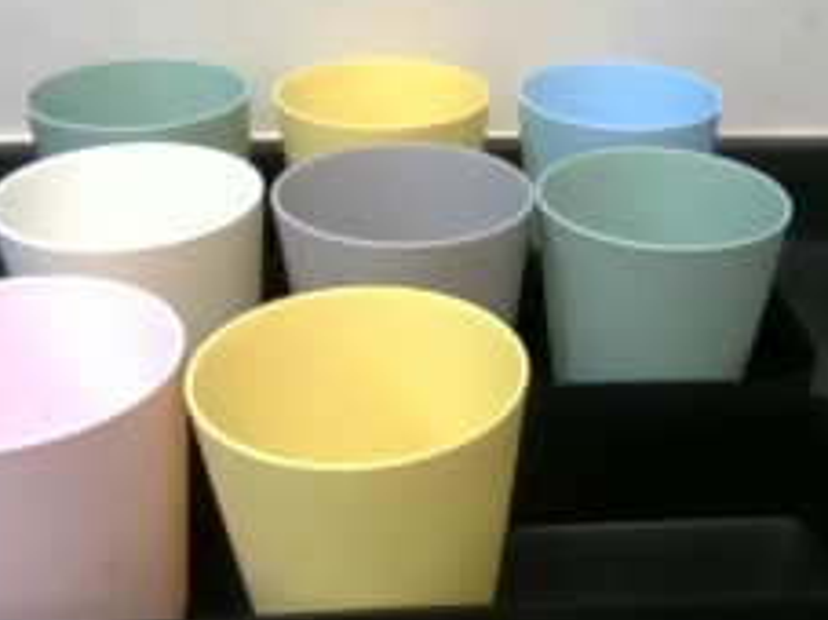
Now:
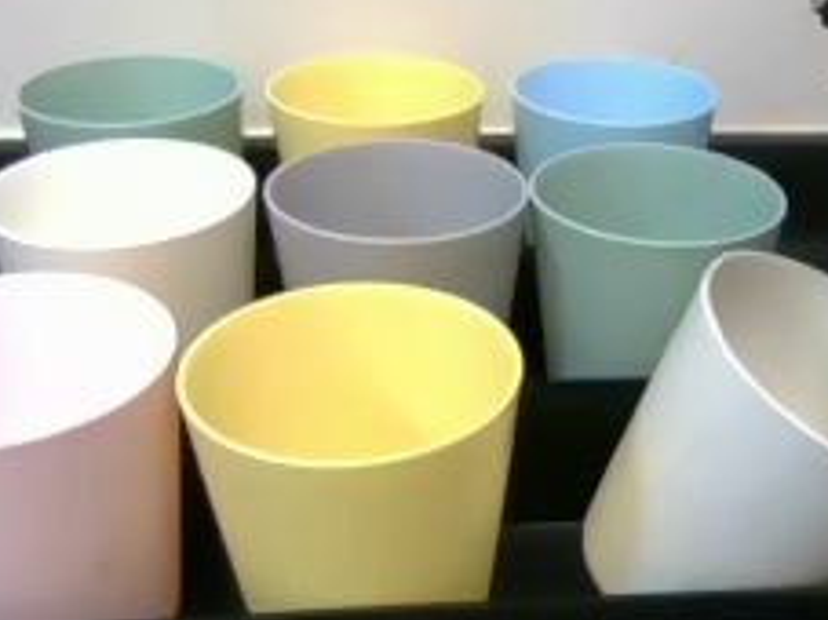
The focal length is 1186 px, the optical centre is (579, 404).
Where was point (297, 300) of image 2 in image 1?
[304, 304]
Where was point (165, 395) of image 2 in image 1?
[173, 398]
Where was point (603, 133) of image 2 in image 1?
[609, 137]
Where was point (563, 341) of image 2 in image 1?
[569, 344]
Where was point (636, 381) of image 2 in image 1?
[641, 385]
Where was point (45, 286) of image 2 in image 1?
[54, 289]
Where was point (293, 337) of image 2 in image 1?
[300, 340]
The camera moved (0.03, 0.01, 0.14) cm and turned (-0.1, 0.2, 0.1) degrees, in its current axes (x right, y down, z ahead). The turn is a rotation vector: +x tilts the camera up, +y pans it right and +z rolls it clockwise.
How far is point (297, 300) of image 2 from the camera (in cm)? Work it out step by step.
In image 1: (304, 304)
Lens distortion: small
Without the rotation = (304, 304) rotated by (0.1, -0.2, -0.1) degrees = (299, 302)
Disparity in x = 299 - 297 = 2 px, too small to triangulate
Depth ≈ 28.0 cm
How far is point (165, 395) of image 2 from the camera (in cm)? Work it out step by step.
In image 1: (173, 398)
Lens distortion: small
Without the rotation = (173, 398) rotated by (0.1, -0.2, -0.1) degrees = (168, 397)
Disparity in x = 168 - 165 = 3 px, too small to triangulate
Depth ≈ 25.9 cm
